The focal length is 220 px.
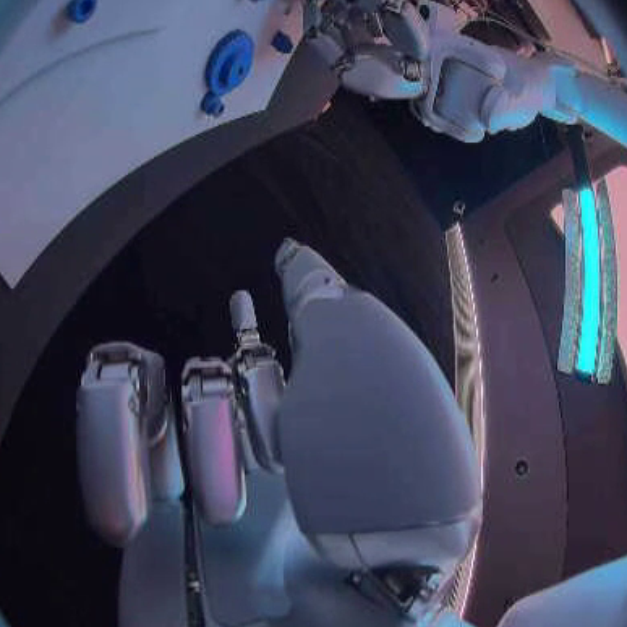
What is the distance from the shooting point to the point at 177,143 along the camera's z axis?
0.193 meters

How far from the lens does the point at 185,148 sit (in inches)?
8.49

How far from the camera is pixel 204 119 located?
0.673 ft

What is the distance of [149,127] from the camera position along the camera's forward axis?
0.462ft

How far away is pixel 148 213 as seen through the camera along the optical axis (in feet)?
0.753

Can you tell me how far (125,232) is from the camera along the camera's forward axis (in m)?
0.205
